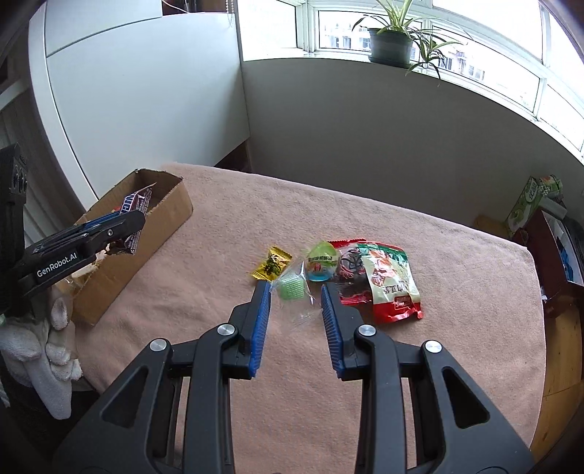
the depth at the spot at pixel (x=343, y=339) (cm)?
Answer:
Its depth is about 7.2 centimeters.
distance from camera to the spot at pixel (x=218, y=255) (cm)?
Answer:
Around 28.1 centimeters.
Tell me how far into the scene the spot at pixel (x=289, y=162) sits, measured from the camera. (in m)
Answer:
Somewhere near 0.848 meters.
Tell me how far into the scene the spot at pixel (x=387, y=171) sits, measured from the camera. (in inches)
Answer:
Roughly 28.1 inches from the viewpoint.
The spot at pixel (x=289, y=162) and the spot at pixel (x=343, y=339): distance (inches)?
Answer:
Just about 32.8 inches.
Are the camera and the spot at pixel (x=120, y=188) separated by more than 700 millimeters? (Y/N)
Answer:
N
